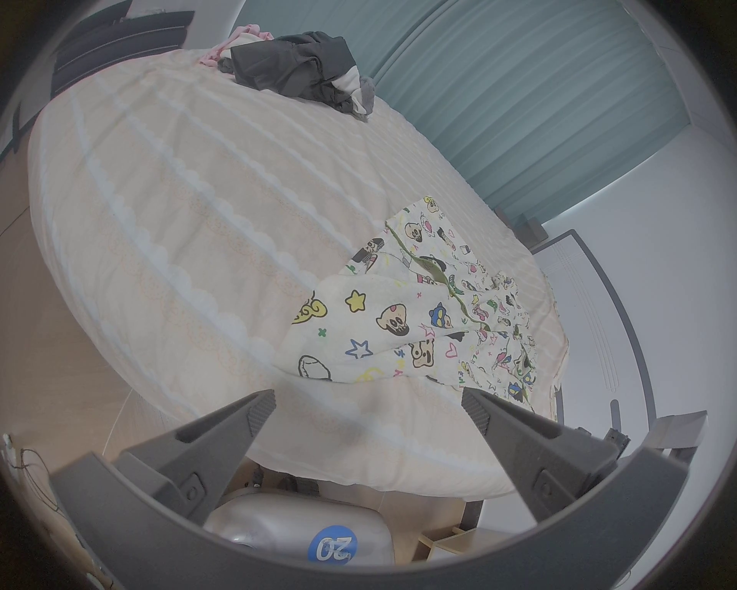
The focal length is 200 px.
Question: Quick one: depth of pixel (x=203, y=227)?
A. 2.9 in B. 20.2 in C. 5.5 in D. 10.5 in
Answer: C

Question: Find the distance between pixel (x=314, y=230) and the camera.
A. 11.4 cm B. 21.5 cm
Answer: B

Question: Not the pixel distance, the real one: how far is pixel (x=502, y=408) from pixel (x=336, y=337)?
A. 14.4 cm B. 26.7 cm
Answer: A

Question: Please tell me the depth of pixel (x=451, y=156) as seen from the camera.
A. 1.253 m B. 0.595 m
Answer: A

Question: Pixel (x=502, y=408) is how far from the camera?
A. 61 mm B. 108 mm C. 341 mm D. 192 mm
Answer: A

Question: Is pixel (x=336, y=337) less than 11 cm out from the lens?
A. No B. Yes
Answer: A

